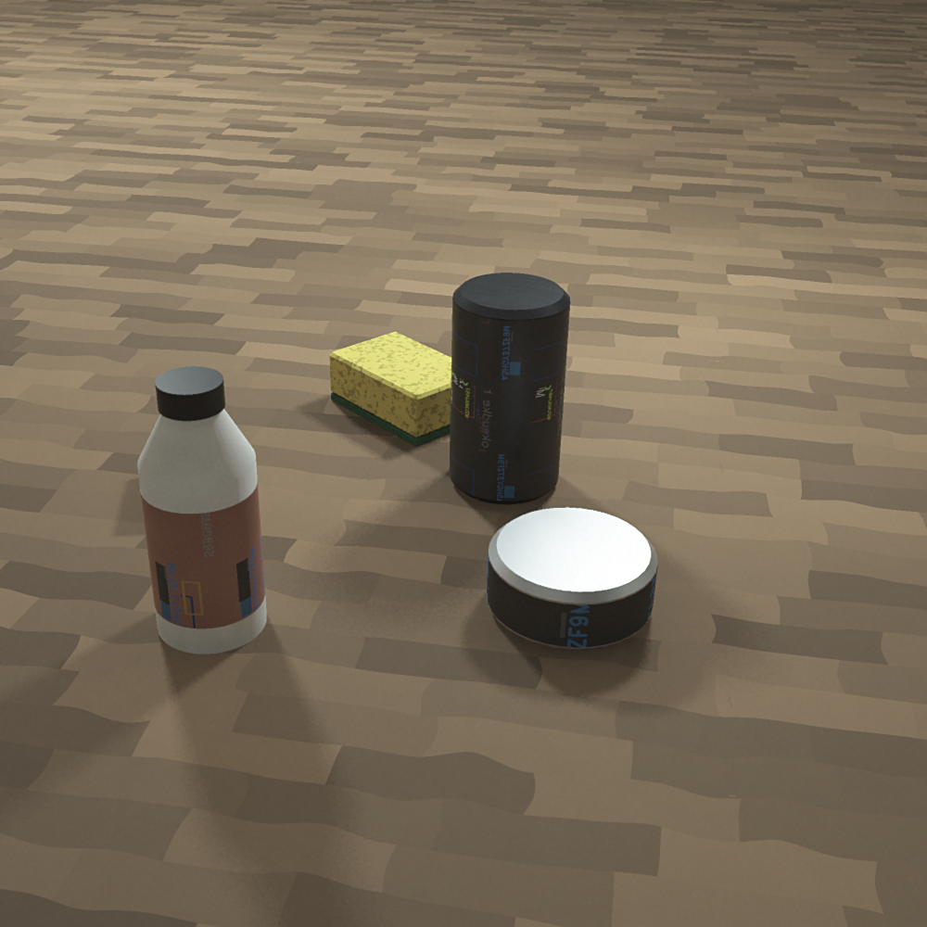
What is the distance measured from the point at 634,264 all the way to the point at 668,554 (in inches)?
18.68

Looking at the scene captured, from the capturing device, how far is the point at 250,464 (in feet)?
1.83

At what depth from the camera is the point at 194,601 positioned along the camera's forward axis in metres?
0.57

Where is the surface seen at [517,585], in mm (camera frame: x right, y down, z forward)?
(26, 59, 586)

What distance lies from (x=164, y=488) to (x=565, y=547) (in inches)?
7.83

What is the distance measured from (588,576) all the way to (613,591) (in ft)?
0.05

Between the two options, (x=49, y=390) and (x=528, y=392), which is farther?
(x=49, y=390)

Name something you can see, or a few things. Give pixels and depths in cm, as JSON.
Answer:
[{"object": "sponge", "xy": [395, 386], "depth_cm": 77.1}]

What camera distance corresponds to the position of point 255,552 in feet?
1.90

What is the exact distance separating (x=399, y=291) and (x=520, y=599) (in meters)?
0.48

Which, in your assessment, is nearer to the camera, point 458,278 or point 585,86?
point 458,278

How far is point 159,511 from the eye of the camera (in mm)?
550

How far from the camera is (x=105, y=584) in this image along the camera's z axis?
634 mm

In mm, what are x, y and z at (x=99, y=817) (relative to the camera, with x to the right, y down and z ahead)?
(-147, 143, 491)

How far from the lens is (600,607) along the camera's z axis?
578mm

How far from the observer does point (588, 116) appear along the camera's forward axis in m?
1.58

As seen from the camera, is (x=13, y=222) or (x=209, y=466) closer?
(x=209, y=466)

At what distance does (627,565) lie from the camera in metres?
0.60
